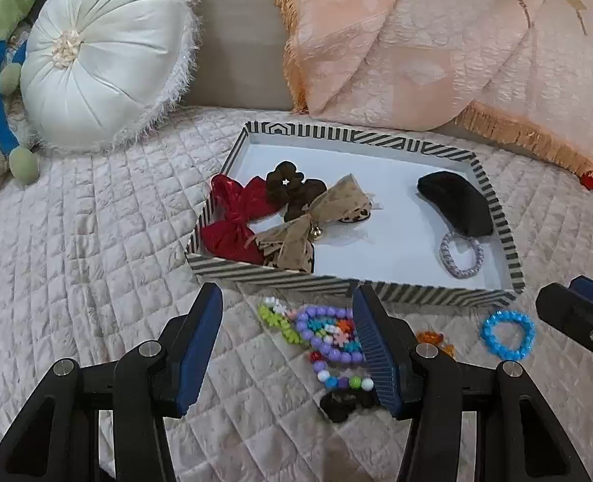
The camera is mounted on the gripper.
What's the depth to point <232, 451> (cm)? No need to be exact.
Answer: 18 cm
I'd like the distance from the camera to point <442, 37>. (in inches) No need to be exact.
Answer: 14 in
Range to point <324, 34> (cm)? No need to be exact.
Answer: 36 cm
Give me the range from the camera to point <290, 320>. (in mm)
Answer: 255 mm
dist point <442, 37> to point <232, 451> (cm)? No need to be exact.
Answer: 55 cm
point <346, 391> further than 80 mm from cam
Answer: Yes
